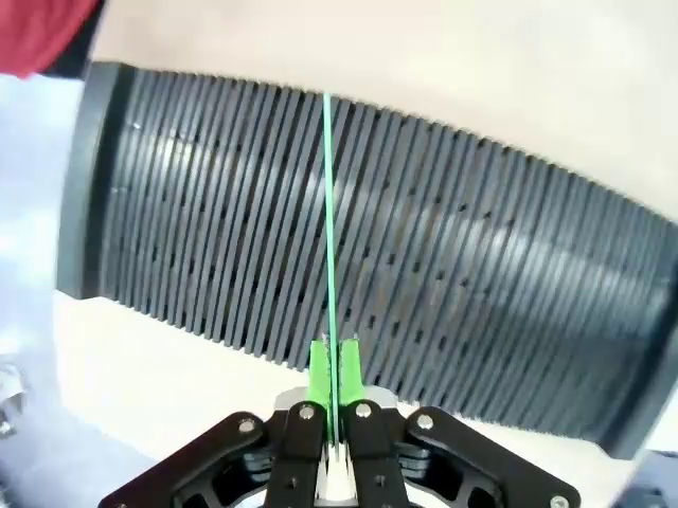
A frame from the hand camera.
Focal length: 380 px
Query: Checking: how far is point (323, 183) from my camera right now in centimeters? Return JSON.
Result: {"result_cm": 22.7}
Query: Could you estimate how far the rack located at (477, 287) is from the camera in centimeters? Return JSON.
Result: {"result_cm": 22.8}
Query: Estimate the distance between the camera and point (618, 346). [centimeters] Return JSON.
Result: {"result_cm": 21.8}
Query: what is distance between the rack located at (477, 287) and point (323, 183)
[centimeters] Return JSON.
Result: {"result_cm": 11.4}
